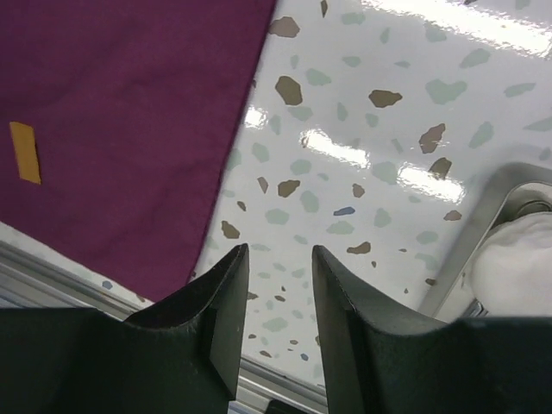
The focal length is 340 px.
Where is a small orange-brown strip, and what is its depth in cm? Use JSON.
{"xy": [21, 133], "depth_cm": 30.6}
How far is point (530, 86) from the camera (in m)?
0.189
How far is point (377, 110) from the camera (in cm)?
21.7
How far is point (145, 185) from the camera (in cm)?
29.1
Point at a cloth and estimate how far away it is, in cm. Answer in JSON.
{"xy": [129, 88], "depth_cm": 25.5}
